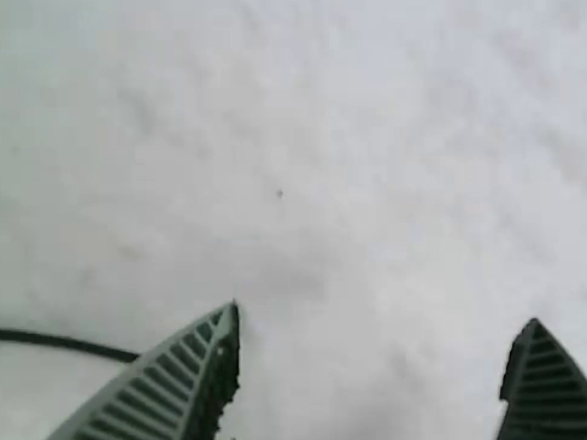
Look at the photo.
<question>How far back from the lens is pixel (263, 205)? A rough figure will do.</question>
<answer>It's roughly 18 cm from the lens.</answer>
<question>What distance is pixel (500, 281) from the camera at? A rough figure will do.</question>
<answer>Depth: 19 cm.</answer>
<question>Pixel (350, 45) from pixel (574, 99), distance? A rough figure will do.</question>
<answer>Close to 7 cm.</answer>
<question>Report the depth value at pixel (574, 99). A rough figure will do.</question>
<answer>Approximately 17 cm.</answer>
<question>how far away is pixel (174, 226) from the camera in this shot
A rough figure will do.</question>
<answer>Around 18 cm.</answer>
<question>distance from camera to pixel (317, 244)? A rough figure will do.</question>
<answer>Maybe 18 cm.</answer>
<question>Is pixel (350, 45) less than 41 cm out from the lens? True or false?</question>
<answer>True.</answer>
